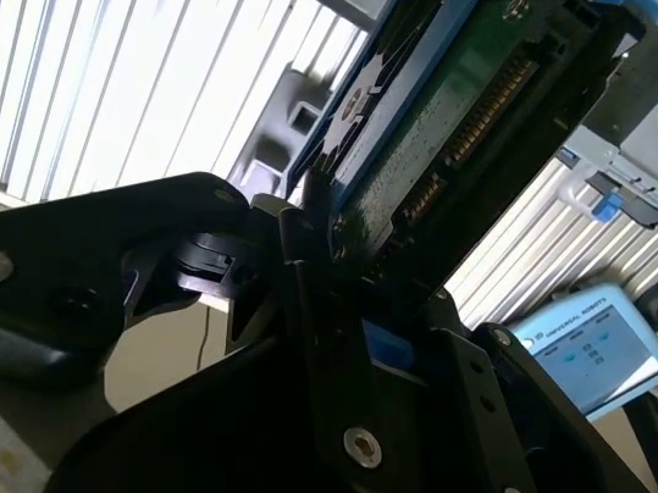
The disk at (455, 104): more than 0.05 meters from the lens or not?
Yes.
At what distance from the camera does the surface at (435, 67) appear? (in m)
0.116
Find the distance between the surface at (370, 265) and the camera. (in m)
0.110
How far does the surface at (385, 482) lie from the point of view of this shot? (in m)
0.065
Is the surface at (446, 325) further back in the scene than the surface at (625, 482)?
Yes.
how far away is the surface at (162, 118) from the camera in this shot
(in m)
0.465
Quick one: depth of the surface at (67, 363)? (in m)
0.065
